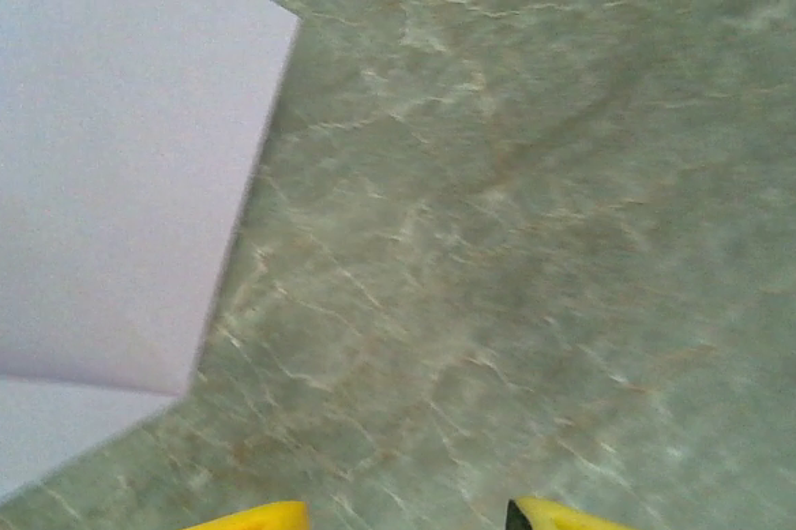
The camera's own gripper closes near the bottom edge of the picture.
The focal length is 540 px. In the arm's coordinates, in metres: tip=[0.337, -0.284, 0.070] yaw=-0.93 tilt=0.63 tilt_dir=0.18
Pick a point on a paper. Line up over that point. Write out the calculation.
Paper: pixel (116, 116)
Where the gripper would land: (339, 475)
Offset right in the image ≈ -0.060 m
Offset up in the image ≈ 0.096 m
Image right, in the arm's axes = (cos(yaw), sin(yaw)) = (cos(-0.93), sin(-0.93)) = (0.598, -0.802)
Image up, in the arm's axes = (-sin(yaw), cos(yaw)) = (0.802, 0.598)
Move = offset right * image right + offset up * image up = -0.060 * (0.598, -0.802) + 0.096 * (0.802, 0.598) = (0.041, 0.106) m
New position = tip + move = (0.337, -0.284) + (0.041, 0.106) = (0.378, -0.178) m
Length of the move = sqrt(0.041^2 + 0.106^2) = 0.114 m
Lined up to begin with (within 0.02 m)? 0.114 >= 0.02, so no
